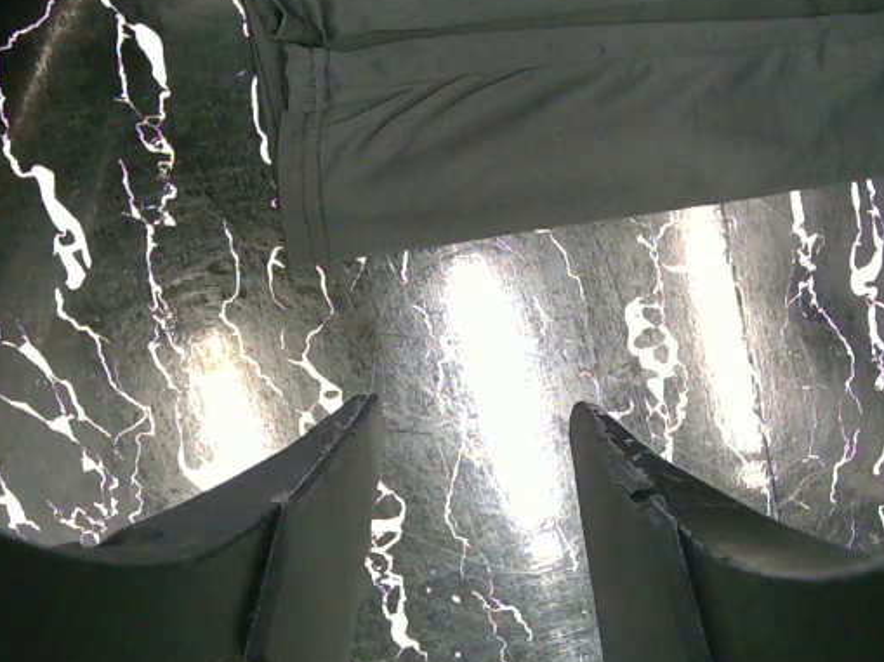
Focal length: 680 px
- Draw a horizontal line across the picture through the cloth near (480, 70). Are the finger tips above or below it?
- In the picture, the finger tips are below the cloth near (480, 70).
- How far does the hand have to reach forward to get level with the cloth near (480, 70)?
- 211 mm in the pointing direction.
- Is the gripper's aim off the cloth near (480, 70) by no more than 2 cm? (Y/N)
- N
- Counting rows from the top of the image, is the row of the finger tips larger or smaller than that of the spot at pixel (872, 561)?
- The row number is smaller for the finger tips.
